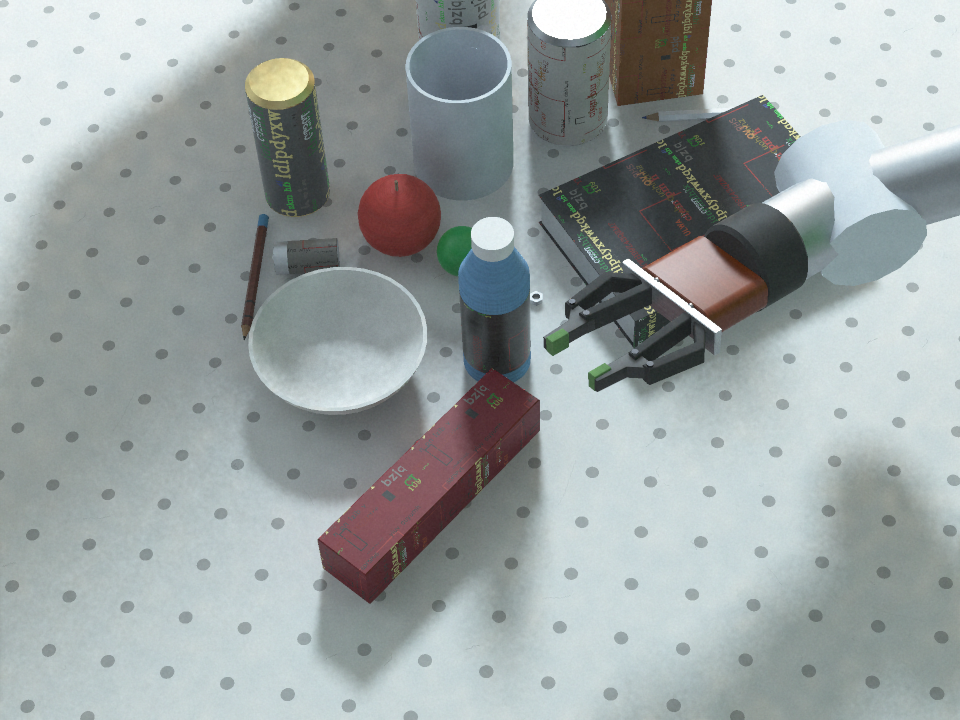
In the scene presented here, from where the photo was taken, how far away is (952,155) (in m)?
1.27

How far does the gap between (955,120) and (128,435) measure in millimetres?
721

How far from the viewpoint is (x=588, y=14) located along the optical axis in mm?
1477

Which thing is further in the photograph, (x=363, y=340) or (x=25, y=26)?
(x=25, y=26)

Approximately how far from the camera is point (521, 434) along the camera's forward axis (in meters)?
1.37

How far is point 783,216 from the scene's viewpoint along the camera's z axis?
4.183 ft

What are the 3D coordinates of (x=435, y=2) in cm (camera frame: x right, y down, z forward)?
(-3.6, -28.5, 150.6)

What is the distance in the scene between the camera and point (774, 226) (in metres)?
1.27

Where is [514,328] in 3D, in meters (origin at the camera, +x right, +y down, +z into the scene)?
(0.025, -0.023, 1.369)

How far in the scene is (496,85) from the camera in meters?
1.52

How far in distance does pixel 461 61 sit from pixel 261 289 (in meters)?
0.24

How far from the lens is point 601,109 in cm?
153.9

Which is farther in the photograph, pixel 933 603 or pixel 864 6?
pixel 864 6

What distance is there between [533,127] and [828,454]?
15.07 inches

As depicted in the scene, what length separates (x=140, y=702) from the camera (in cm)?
127.8

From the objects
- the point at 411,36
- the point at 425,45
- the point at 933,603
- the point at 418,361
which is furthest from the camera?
the point at 411,36

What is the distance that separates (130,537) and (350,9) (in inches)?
21.69
